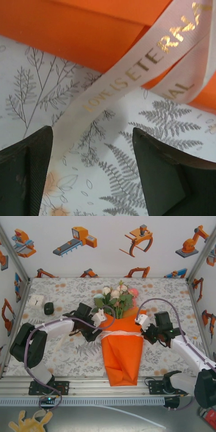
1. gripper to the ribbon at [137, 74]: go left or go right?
right
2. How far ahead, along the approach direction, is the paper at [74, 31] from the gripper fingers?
1.5 cm
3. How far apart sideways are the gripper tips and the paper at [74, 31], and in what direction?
left: 1.1 cm
